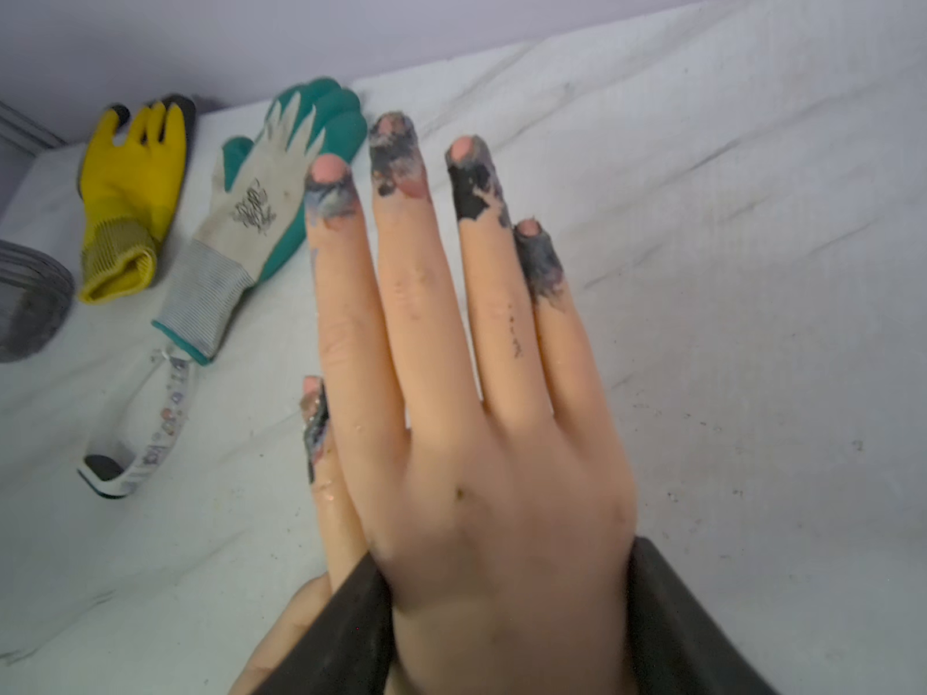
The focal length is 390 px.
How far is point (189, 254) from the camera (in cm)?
30.0
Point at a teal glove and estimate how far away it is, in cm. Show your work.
Pixel: (249, 237)
Opposite edges: (173, 340), (331, 80)
Size in the image = sqrt((331 - 173)^2 + (340 - 80)^2) = 304 px
True size ≈ 22.2 cm
Depth = focal length * true size / size in the image = 390 * 22.2 / 304 = 28.5 cm
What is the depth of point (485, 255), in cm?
9.3
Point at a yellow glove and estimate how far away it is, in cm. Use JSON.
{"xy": [129, 182], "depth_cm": 35.9}
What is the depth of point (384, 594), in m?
0.075
